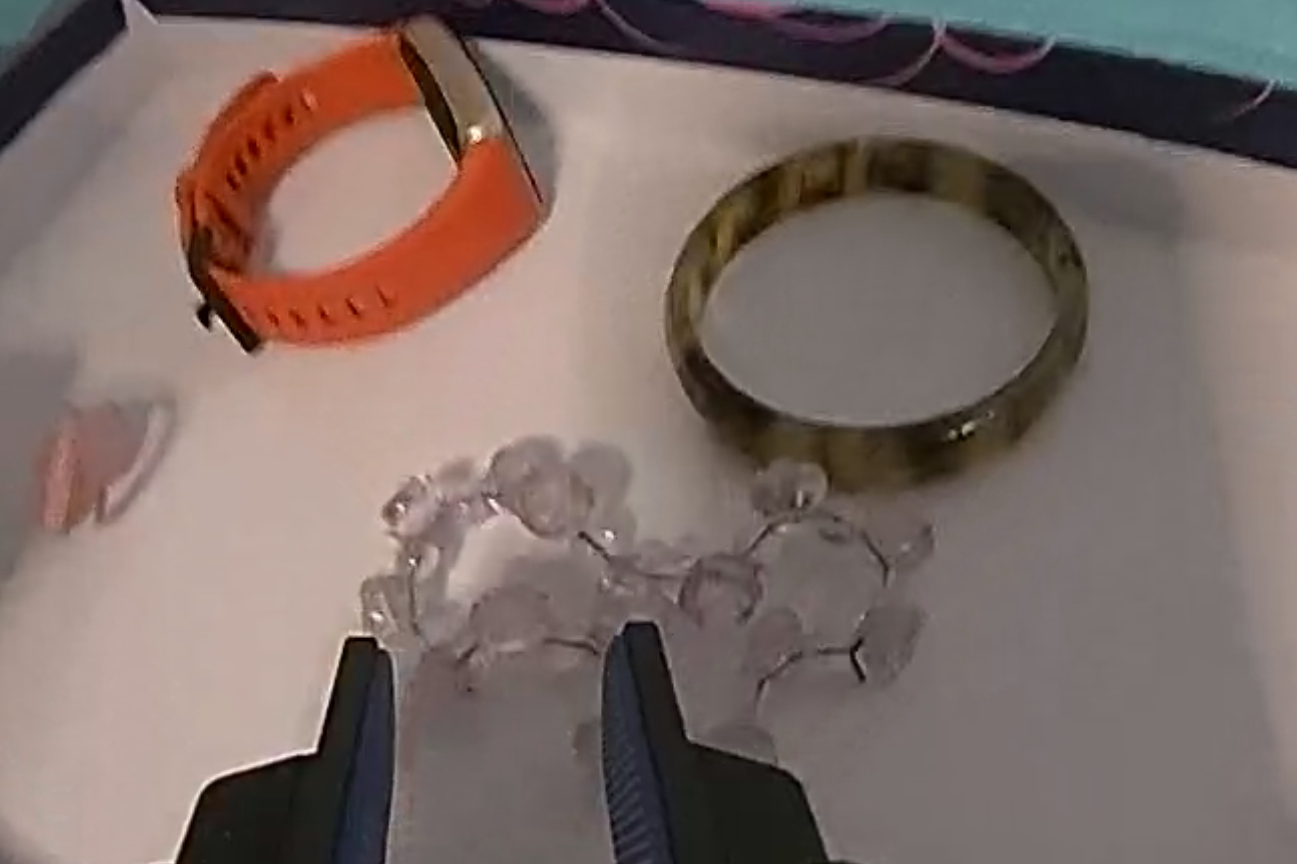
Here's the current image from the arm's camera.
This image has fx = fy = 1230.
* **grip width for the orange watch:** 6.0 cm
